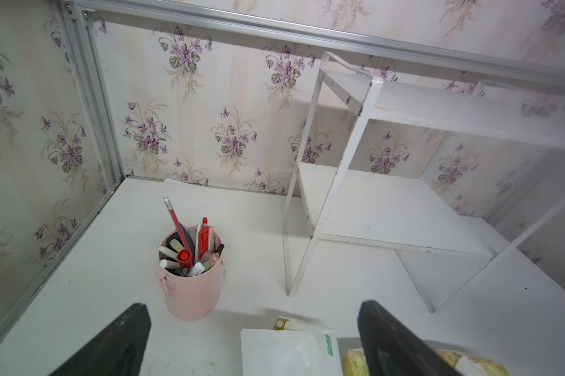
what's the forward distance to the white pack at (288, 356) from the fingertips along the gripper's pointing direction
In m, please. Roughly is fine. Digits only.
0.10
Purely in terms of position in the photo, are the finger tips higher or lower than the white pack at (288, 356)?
higher
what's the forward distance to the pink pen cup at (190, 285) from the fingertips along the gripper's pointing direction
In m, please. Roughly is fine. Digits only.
0.15
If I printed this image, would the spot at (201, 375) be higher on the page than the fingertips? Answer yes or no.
no
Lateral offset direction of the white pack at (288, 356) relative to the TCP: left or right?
right
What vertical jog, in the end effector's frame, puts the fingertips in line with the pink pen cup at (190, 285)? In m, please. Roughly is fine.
down by 0.16
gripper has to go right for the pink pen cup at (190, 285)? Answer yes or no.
no
